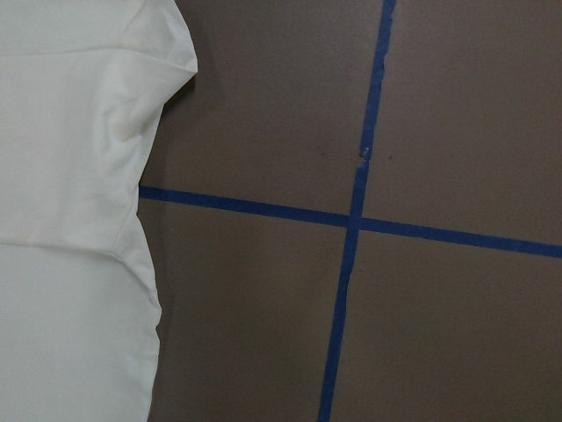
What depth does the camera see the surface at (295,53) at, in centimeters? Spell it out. Thirty-three centimetres
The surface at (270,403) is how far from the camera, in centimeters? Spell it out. Thirty-three centimetres
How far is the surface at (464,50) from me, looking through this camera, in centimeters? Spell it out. Thirty-three centimetres
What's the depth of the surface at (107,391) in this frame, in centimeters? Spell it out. Thirty-two centimetres
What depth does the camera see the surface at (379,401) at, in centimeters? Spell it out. Thirty-three centimetres
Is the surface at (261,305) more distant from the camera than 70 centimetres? Nope
